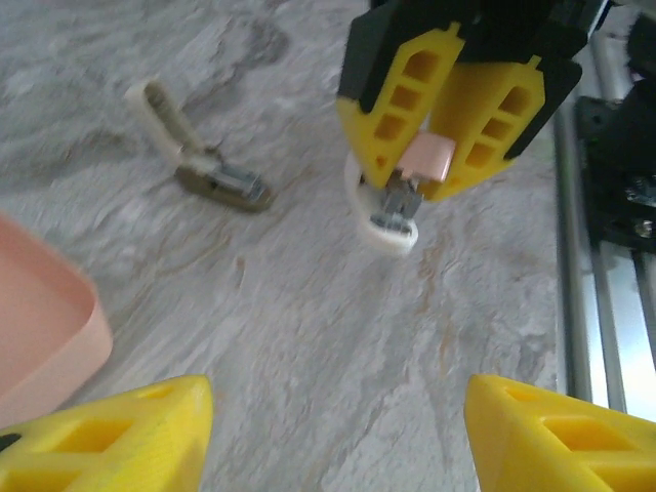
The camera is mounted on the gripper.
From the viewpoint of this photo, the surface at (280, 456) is 18.8 cm away.
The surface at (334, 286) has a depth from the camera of 25.1 cm.
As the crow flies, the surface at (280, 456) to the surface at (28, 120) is 33.2 cm.
